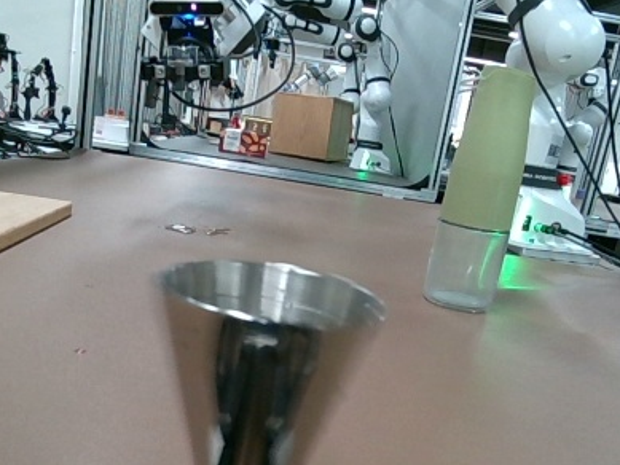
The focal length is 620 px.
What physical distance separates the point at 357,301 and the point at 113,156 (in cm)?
168.9

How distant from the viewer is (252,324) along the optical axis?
0.351ft

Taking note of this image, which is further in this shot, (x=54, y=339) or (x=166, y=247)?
(x=166, y=247)

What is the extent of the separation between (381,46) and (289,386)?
3.060m

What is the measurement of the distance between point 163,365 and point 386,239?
69.1cm

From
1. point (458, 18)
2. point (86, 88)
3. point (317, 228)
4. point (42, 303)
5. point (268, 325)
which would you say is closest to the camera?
point (268, 325)

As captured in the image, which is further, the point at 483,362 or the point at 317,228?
the point at 317,228

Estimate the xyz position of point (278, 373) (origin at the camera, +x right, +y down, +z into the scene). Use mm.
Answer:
(-6, 26, 109)

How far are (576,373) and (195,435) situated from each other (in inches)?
17.46

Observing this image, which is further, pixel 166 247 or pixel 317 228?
pixel 317 228

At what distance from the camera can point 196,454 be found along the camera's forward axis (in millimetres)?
118

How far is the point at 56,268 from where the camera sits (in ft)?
1.743

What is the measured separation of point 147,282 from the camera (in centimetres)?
53.4

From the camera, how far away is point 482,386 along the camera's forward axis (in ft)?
1.389

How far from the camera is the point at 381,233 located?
107.0 centimetres

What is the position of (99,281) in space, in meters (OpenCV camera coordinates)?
(-0.180, 0.042, 0.515)

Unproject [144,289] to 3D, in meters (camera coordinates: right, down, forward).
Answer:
(-0.140, 0.048, 0.511)

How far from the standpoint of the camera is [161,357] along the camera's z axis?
37.4cm

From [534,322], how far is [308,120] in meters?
2.816

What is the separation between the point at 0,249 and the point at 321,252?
393 mm

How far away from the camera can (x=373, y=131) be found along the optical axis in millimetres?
3079

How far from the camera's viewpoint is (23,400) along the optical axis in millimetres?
290

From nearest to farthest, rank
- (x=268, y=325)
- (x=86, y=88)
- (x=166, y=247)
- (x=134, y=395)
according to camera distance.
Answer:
(x=268, y=325), (x=134, y=395), (x=166, y=247), (x=86, y=88)
